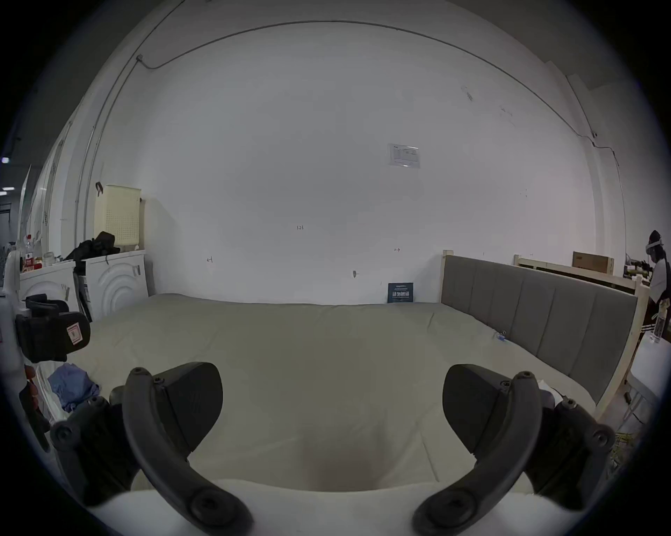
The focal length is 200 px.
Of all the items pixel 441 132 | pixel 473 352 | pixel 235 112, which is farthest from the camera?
pixel 441 132

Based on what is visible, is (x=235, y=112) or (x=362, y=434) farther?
(x=235, y=112)

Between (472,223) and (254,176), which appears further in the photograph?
(472,223)

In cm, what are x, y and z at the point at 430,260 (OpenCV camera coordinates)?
(63.3, -5.1, 123.7)

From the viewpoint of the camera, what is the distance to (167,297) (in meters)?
1.036

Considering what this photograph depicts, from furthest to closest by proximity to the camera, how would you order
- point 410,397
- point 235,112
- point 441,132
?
point 441,132 → point 235,112 → point 410,397

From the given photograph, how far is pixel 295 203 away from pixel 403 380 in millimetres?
1073

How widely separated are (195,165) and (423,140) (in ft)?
5.351

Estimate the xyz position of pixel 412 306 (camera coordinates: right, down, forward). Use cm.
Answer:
(45.7, 22.4, 111.2)

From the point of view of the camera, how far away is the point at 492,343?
550mm

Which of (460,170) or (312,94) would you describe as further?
(460,170)

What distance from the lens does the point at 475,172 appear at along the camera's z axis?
1.161 metres

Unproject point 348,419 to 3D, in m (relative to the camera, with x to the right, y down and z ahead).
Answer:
(0.028, 0.332, 0.353)

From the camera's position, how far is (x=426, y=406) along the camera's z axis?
370 mm

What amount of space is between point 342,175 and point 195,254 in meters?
1.130

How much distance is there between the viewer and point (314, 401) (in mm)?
409

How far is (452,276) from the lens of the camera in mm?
1049

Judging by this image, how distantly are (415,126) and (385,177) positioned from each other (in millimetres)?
497

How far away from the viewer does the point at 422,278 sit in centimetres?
124.9

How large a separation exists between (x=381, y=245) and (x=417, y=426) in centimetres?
102.7

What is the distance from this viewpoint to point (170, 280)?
3.872 feet

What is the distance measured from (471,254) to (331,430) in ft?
4.724

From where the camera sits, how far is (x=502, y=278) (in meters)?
0.642
